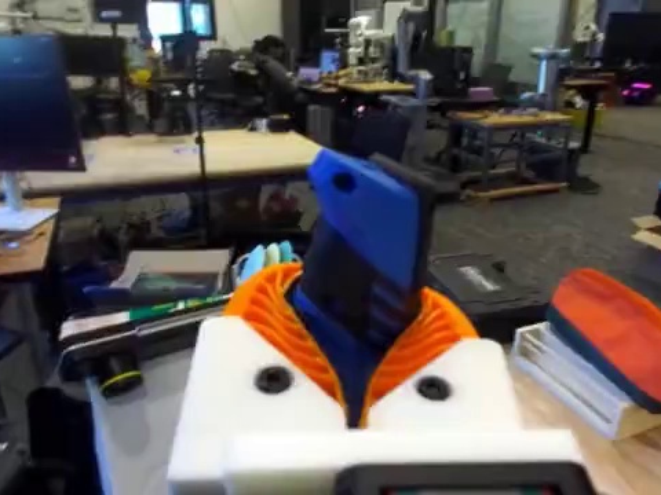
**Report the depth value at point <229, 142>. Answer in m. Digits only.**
2.60

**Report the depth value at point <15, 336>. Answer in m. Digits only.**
0.79

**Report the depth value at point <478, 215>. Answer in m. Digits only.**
3.68

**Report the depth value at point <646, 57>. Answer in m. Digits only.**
5.62

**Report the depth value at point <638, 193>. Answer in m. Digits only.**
4.25

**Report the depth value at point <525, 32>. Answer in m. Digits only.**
4.90

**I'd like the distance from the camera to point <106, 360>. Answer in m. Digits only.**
0.27

